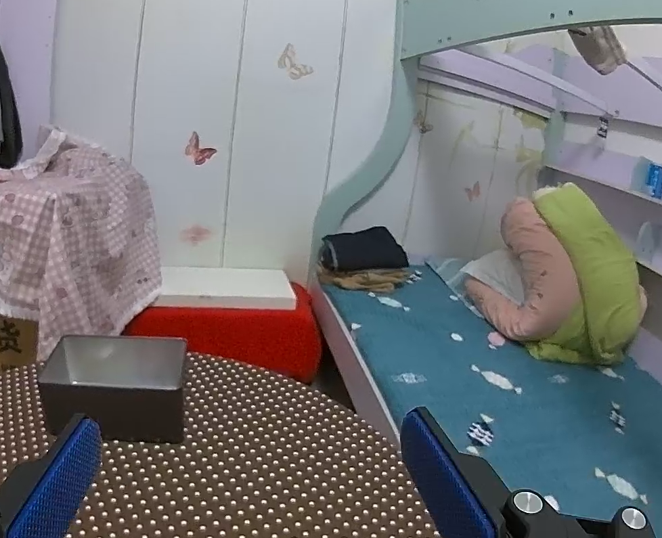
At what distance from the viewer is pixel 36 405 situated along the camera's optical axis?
1.191 feet

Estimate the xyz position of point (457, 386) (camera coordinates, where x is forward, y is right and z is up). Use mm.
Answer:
(1090, 358, -310)

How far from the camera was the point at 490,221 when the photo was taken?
2018 mm

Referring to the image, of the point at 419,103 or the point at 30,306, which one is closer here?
the point at 30,306

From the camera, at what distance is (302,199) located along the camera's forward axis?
69.56 inches

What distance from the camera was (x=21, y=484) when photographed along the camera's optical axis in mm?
60

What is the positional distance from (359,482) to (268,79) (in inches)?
61.44

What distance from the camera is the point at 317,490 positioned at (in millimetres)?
345

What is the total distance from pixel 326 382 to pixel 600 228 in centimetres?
129.5

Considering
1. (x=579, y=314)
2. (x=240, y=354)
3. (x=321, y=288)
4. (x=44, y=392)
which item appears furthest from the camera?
(x=321, y=288)

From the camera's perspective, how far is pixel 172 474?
0.330 metres

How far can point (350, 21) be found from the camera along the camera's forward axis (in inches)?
61.11

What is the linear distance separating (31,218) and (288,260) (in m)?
1.166

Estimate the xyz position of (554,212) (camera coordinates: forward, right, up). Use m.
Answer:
(1.408, 0.846, 0.223)

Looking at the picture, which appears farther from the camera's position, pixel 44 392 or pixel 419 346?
pixel 419 346

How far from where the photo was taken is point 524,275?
4.696 feet

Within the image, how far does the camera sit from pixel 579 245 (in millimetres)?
1305

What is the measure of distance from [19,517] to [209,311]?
144.8 centimetres

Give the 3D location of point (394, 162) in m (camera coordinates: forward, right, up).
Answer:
(1.772, 0.288, 0.462)

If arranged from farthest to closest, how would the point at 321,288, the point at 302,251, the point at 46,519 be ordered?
the point at 302,251, the point at 321,288, the point at 46,519

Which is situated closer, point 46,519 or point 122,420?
point 46,519

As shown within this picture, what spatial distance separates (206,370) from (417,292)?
1287mm

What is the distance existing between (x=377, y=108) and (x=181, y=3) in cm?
91.7
